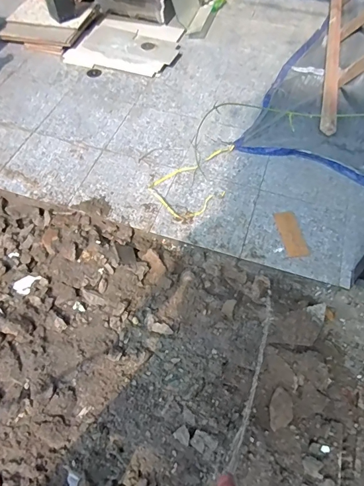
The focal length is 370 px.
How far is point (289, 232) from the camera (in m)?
1.590
